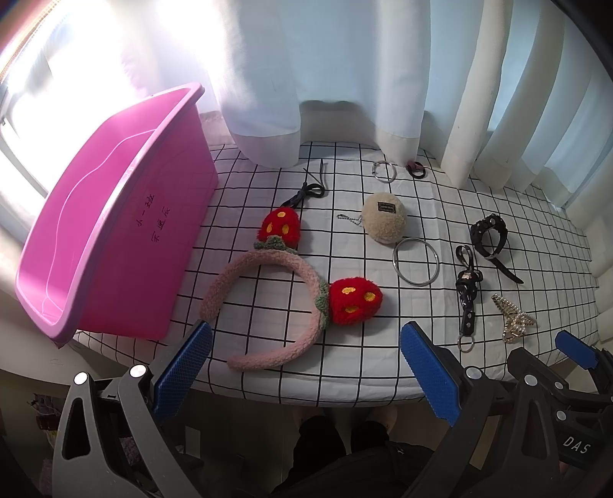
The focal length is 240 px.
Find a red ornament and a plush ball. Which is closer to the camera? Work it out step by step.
Red ornament: at (282, 222), depth ~ 30.5 cm
Plush ball: at (356, 298), depth ~ 25.7 cm
Comparison: 25.7 < 30.5
Closer: plush ball
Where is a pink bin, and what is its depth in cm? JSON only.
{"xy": [105, 256], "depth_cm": 15.3}
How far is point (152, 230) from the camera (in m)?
0.222
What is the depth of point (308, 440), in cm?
57.3
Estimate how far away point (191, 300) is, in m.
0.303
